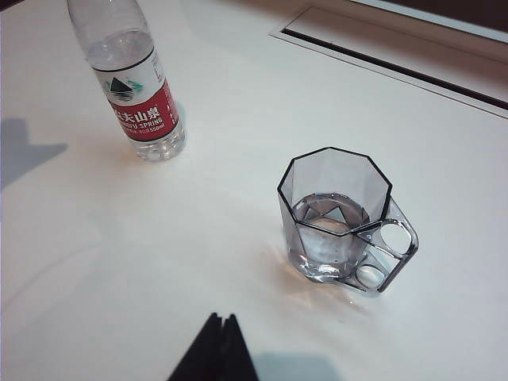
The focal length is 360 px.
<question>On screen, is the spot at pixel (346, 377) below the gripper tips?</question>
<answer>Yes.</answer>
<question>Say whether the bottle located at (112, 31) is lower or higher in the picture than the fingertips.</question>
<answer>The bottle located at (112, 31) is higher in the picture.</answer>
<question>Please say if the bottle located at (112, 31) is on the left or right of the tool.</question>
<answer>Left, judging by the image.</answer>
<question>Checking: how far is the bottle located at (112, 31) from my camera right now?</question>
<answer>I'd estimate 0.299 m.</answer>
